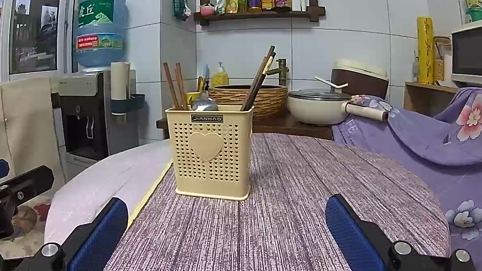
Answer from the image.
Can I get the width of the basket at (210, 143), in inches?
5.2

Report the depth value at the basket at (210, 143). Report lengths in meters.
0.395

